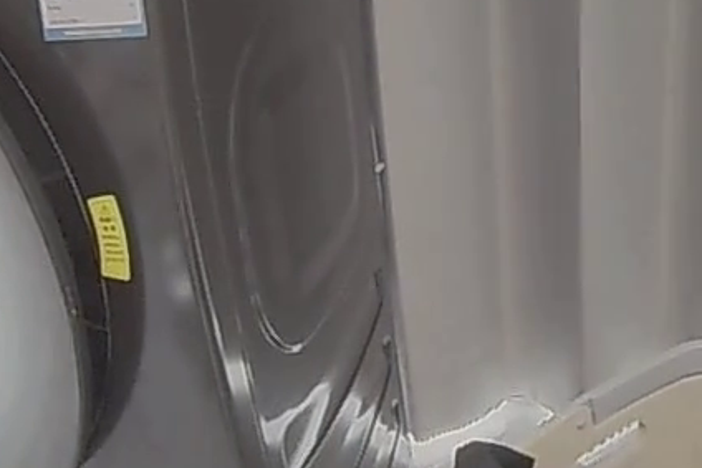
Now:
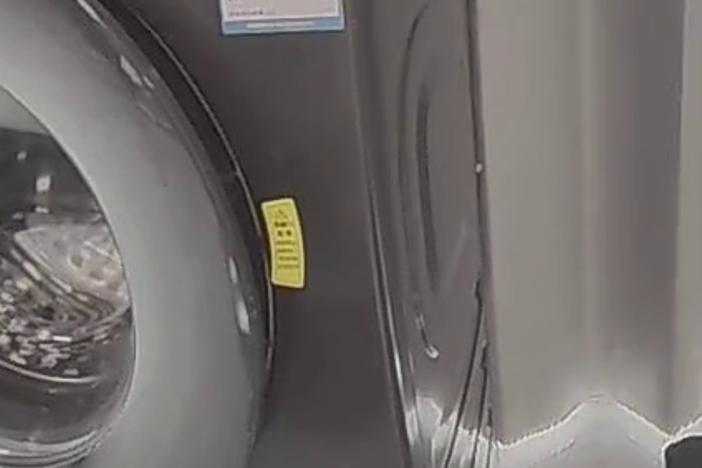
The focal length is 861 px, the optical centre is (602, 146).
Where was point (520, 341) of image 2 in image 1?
[430, 336]
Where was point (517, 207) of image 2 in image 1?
[422, 206]
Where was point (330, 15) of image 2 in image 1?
[133, 24]
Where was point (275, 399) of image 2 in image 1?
[107, 384]
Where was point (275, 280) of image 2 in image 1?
[104, 272]
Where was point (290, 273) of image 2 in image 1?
[117, 267]
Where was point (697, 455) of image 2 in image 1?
[467, 462]
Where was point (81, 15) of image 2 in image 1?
out of view
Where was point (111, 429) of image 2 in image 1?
out of view
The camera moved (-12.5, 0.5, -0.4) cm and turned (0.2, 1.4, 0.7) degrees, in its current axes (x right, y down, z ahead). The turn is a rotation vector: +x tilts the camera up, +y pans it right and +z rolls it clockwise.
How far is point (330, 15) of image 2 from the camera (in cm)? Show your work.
Match in image 1: (133, 24)
Lens distortion: too large to triangulate
Estimated depth ≈ 42.8 cm
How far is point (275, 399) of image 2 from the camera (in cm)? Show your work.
Match in image 1: (107, 384)
Lens distortion: too large to triangulate
Estimated depth ≈ 50.3 cm
